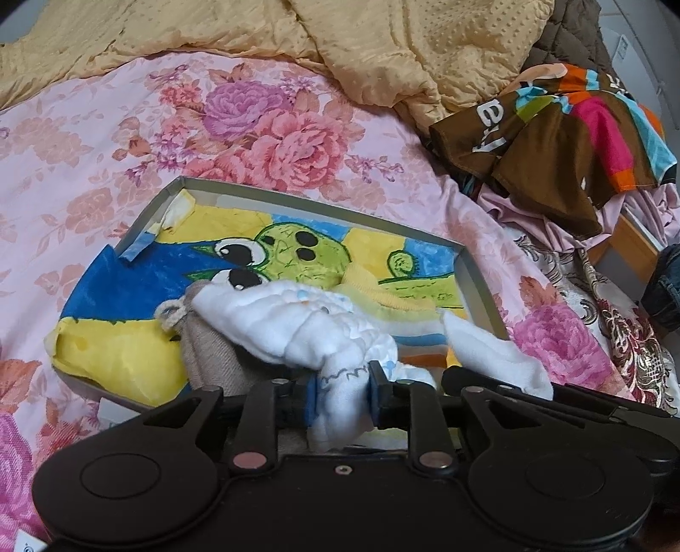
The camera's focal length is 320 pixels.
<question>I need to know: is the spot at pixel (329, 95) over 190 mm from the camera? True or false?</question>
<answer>true</answer>
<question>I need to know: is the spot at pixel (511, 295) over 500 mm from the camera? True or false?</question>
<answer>false</answer>
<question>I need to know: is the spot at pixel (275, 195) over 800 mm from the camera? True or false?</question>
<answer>false</answer>
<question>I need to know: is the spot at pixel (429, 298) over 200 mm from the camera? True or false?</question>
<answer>true</answer>
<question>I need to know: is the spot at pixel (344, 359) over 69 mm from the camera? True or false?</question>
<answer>true</answer>
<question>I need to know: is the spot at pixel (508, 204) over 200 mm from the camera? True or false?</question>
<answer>true</answer>
